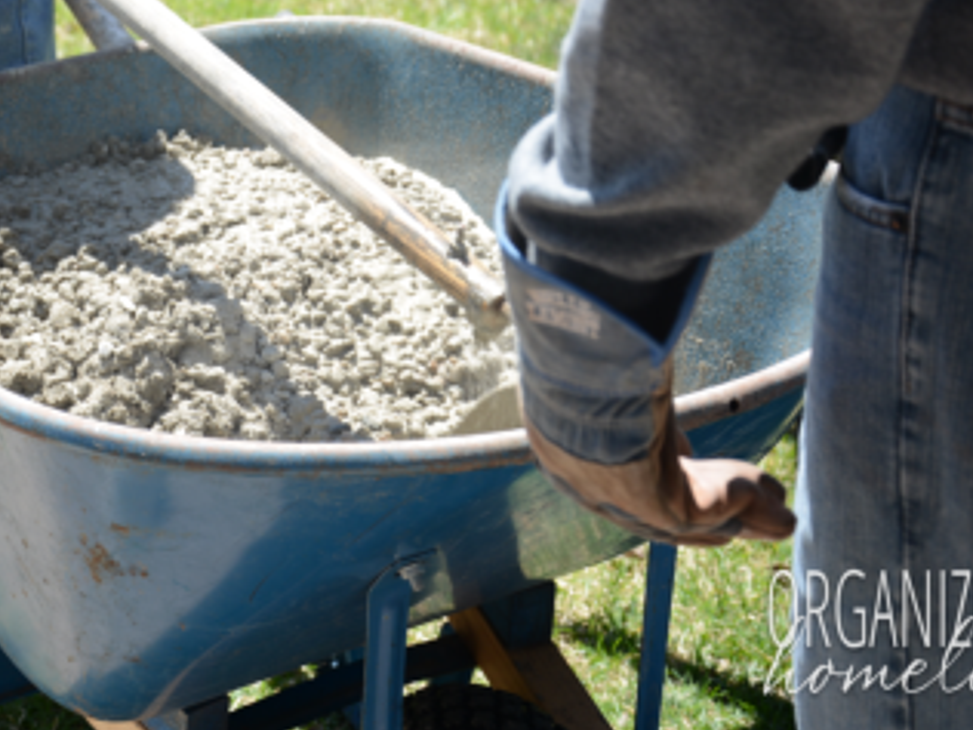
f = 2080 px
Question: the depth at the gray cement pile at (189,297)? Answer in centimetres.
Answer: 208.3 centimetres

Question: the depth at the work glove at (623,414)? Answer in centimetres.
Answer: 125.6 centimetres

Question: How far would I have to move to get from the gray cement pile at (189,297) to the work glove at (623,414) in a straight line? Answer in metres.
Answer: 0.886 metres

